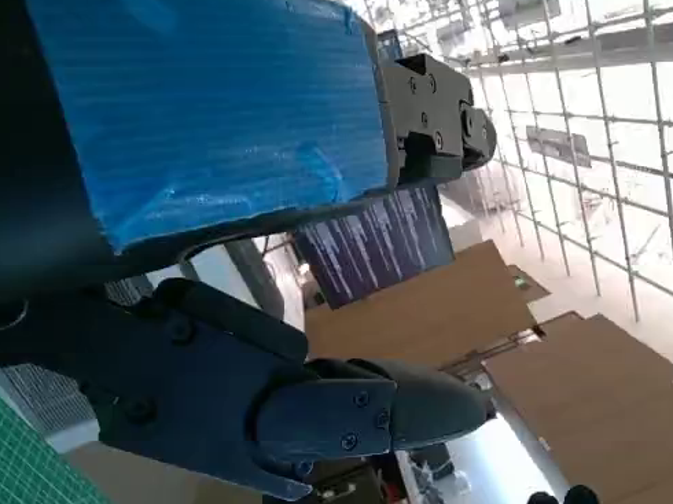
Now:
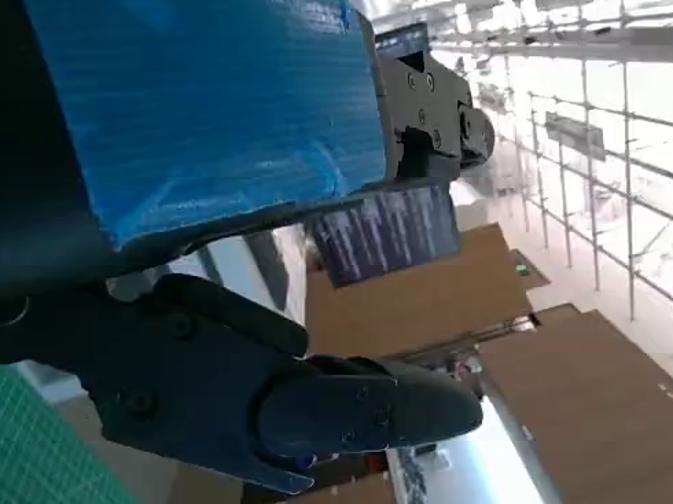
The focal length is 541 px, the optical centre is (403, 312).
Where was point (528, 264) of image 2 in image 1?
[526, 277]
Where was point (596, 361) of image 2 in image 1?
[606, 365]
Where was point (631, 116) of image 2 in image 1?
[610, 119]
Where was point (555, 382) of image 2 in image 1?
[567, 390]
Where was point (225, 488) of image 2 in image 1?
out of view
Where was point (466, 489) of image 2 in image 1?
out of view
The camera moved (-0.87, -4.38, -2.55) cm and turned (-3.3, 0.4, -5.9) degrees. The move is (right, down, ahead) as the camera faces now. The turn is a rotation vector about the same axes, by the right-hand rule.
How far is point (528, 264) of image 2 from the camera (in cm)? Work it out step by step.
Same point in image 1: (526, 277)
Lens distortion: small
Without the rotation = (526, 277) rotated by (3.3, -0.4, 5.9) degrees = (527, 258)
Parallax in y = 258 − 264 = -6 px, too small to triangulate
Depth ≈ 510.6 cm
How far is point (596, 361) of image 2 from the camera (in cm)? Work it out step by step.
Same point in image 1: (606, 365)
Lens distortion: small
Without the rotation = (606, 365) rotated by (3.3, -0.4, 5.9) degrees = (596, 354)
Parallax in y = 354 − 361 = -7 px, too small to triangulate
Depth ≈ 306.8 cm
